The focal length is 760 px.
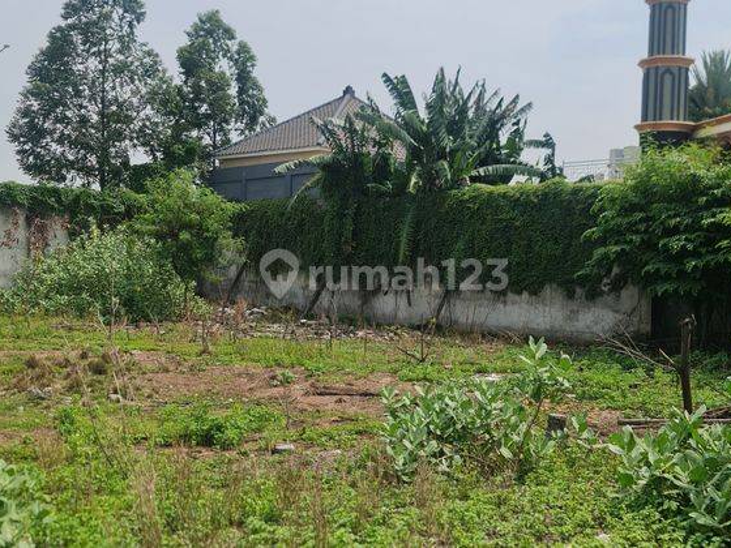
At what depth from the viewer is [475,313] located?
50.4ft

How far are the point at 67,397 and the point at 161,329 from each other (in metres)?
6.95

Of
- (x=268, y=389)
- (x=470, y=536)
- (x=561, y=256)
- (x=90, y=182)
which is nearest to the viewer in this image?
(x=470, y=536)

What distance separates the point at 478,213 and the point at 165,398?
912cm

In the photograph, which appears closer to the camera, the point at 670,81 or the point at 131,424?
the point at 131,424

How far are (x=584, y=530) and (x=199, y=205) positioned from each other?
13649 mm

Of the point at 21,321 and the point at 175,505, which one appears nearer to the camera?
the point at 175,505

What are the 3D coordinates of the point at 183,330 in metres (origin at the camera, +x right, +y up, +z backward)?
(-3.35, -1.05, -14.01)

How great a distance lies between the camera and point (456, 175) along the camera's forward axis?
642 inches

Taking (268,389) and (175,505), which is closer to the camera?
(175,505)

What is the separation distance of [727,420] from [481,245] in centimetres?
946

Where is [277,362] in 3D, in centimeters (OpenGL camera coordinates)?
(-119, -119, -1024)

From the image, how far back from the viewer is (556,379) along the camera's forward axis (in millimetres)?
5239

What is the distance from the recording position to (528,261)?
1446 cm

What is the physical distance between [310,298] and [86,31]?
58.1 ft

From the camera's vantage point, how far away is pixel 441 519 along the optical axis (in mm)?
3925

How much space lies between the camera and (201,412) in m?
6.18

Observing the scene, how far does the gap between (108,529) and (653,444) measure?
9.78ft

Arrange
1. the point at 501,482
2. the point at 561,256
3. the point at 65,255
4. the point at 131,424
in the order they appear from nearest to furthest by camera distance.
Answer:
the point at 501,482, the point at 131,424, the point at 561,256, the point at 65,255

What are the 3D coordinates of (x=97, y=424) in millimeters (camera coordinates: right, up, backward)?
(-2128, -1197, -6054)

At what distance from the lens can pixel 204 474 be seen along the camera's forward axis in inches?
188

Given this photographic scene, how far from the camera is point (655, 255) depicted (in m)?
11.7

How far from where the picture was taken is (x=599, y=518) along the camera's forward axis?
4118mm
